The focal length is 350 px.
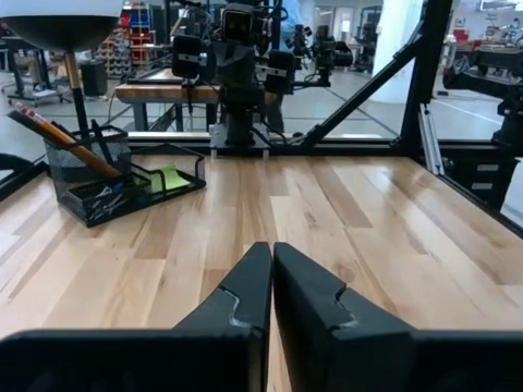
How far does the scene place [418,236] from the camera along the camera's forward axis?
47.1cm

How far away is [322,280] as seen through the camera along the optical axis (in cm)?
7.8

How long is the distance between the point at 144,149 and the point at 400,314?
59.0 centimetres

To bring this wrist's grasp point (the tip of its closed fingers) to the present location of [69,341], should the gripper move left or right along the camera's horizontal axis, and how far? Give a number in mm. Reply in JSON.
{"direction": "left", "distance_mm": 24}

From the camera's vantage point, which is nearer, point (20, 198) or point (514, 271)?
point (514, 271)

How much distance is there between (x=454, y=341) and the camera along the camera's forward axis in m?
0.036

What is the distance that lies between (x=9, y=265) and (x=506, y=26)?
5.797 m

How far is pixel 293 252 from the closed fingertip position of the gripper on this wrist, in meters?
0.014

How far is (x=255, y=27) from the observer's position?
552 millimetres

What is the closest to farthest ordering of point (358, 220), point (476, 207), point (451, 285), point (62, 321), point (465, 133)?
point (62, 321) < point (451, 285) < point (358, 220) < point (476, 207) < point (465, 133)

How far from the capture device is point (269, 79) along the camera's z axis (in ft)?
1.744

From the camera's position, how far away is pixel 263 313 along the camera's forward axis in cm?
6.4

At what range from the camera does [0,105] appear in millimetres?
4480

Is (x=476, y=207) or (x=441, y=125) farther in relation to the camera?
(x=441, y=125)

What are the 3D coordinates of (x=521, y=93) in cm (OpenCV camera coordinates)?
(53.1, -20.8, 74.2)

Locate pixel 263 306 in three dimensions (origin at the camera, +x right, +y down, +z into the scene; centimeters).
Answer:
(0.0, 2.1, 6.6)

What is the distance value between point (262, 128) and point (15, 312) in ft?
1.905

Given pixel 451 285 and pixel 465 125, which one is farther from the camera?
pixel 465 125

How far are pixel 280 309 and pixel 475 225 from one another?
50.3cm

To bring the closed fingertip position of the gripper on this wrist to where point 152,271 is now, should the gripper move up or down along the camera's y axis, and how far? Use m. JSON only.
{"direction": "down", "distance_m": 0.063}

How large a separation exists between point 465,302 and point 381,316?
0.352 m

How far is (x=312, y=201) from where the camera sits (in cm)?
56.1

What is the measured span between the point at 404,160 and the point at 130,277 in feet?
2.011

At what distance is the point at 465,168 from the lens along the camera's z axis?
2.584 ft

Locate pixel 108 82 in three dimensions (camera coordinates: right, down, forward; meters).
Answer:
(-2.453, -1.822, 5.525)

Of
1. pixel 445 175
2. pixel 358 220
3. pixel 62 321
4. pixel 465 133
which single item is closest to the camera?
pixel 62 321

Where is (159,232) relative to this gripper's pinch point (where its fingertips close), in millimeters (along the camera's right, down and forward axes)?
(-139, 28, 346)
